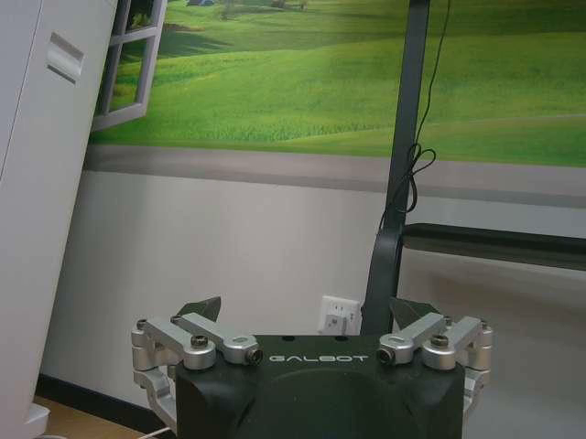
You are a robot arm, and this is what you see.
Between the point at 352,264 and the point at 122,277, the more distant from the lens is the point at 122,277.
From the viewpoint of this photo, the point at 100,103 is 111.1cm away.
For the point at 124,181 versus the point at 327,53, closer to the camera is the point at 327,53.
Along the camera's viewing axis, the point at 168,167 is 100.5cm out.
